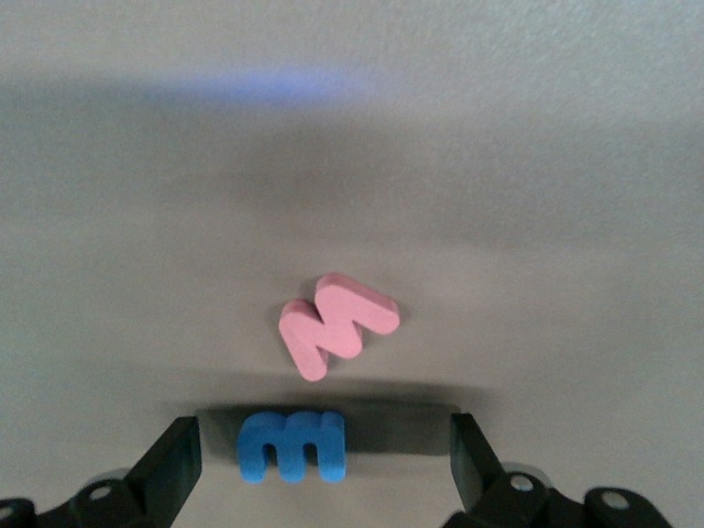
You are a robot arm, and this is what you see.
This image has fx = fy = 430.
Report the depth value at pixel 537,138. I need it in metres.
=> 0.108
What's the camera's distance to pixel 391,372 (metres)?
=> 0.141
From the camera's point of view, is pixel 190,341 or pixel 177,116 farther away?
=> pixel 190,341
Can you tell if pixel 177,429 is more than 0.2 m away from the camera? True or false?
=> False
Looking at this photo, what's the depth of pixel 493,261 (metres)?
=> 0.123
